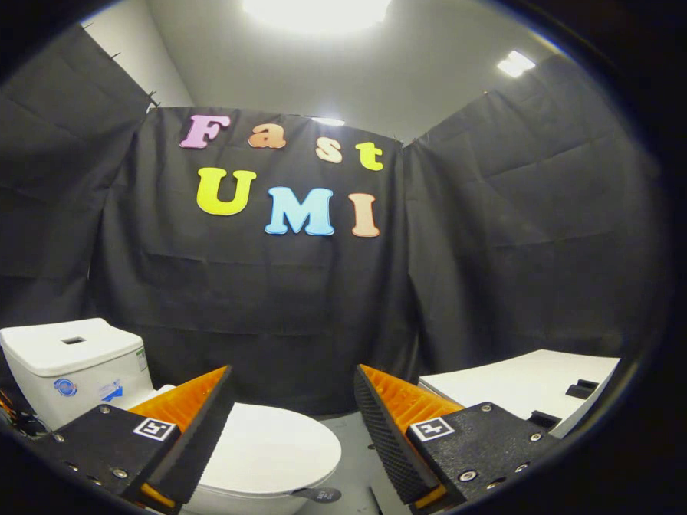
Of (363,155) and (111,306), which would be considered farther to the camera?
(363,155)

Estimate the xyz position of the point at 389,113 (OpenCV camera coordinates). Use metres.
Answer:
(0.604, -1.874, 2.399)

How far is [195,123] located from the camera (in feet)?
3.90

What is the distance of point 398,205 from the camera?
1497 mm

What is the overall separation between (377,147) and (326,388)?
5.909 ft

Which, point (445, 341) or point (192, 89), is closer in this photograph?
point (445, 341)

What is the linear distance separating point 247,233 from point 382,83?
234.5cm

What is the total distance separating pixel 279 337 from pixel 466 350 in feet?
2.82

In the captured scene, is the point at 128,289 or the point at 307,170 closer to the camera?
the point at 128,289

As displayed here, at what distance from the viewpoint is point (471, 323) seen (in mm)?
961

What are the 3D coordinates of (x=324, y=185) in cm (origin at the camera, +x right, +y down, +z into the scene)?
(-10.0, -49.0, 142.5)

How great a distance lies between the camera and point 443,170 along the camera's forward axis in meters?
1.31

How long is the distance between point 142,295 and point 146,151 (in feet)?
3.00

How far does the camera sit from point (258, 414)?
0.43 metres

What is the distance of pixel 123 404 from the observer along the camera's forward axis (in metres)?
0.28

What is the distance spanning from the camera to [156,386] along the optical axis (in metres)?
0.78

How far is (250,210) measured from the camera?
1.23 metres

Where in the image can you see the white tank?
(73, 365)
